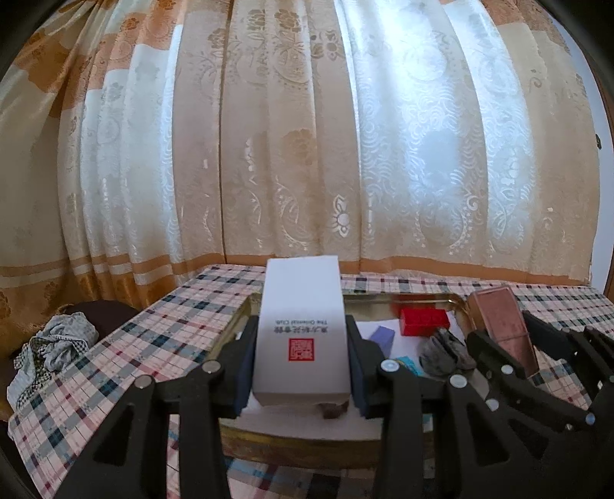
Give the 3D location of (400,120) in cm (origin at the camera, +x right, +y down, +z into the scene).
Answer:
(19.8, -28.0, 37.1)

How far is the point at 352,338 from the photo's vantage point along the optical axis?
0.096 metres

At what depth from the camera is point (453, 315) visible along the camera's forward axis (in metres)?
0.273

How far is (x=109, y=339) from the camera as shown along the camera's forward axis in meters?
0.257

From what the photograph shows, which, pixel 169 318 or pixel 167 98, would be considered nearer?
pixel 169 318

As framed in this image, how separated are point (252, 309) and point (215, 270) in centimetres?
26.7

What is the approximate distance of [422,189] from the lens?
40.9 centimetres

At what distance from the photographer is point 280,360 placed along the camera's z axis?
9.1cm

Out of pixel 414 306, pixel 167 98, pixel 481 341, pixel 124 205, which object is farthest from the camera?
pixel 124 205

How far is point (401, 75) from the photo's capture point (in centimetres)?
33.0

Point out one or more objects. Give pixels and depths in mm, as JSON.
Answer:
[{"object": "gold tray", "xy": [299, 447], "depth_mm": 111}, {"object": "white box", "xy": [301, 330], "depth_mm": 101}]

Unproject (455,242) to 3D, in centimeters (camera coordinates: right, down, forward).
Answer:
(31.6, -4.1, 40.2)

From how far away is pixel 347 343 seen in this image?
9.8 cm

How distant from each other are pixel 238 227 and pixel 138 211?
298 millimetres

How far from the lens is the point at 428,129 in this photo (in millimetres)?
355

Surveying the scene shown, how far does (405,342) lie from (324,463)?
0.179 metres

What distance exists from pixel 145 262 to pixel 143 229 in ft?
0.304

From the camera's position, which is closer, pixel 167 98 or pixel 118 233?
pixel 167 98
